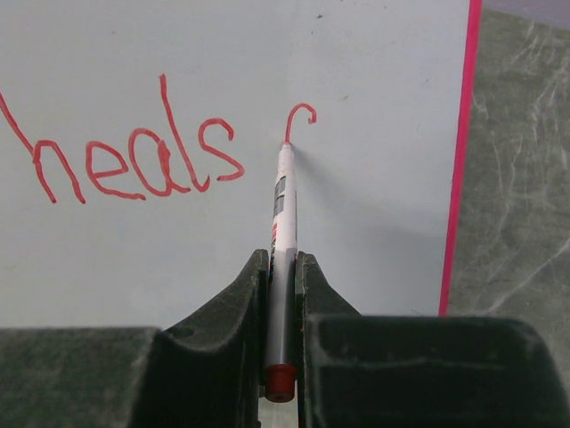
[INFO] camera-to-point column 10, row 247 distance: 23 cm
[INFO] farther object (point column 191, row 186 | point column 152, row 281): point column 152, row 281
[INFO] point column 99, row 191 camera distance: 21 cm
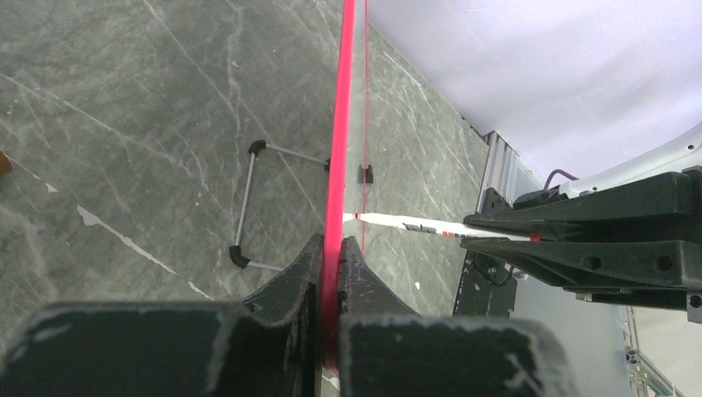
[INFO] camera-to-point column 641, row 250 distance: 19 cm
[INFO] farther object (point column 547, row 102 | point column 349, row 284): point column 547, row 102
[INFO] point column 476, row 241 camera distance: 25 cm
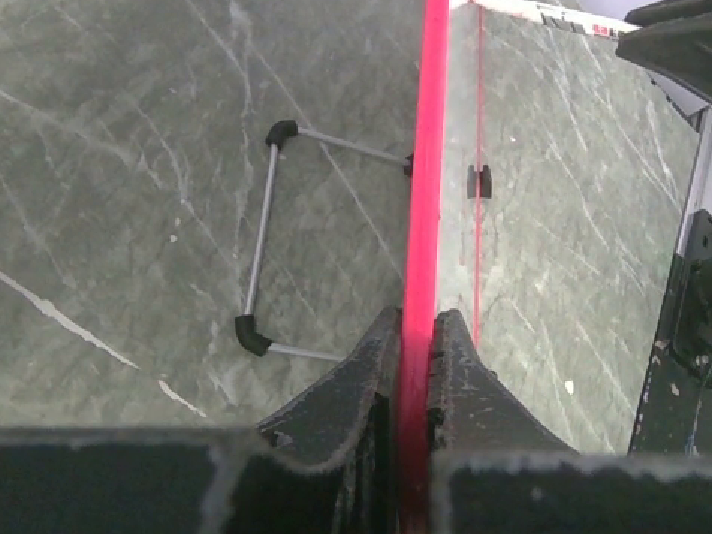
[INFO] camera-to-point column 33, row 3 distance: 38 cm
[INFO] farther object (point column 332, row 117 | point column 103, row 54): point column 332, row 117
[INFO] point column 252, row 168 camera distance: 41 cm
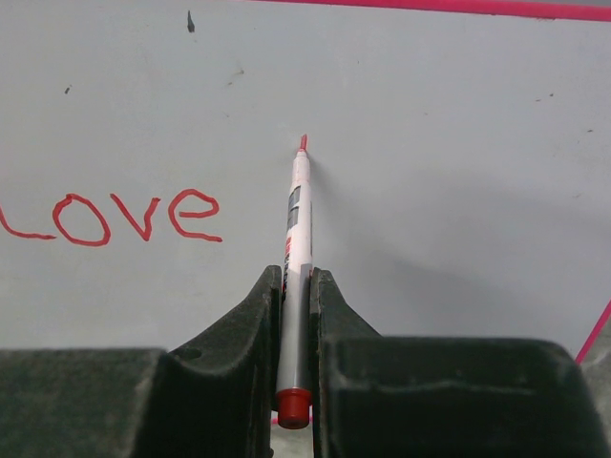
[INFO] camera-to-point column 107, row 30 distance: 17 cm
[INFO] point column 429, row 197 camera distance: 22 cm
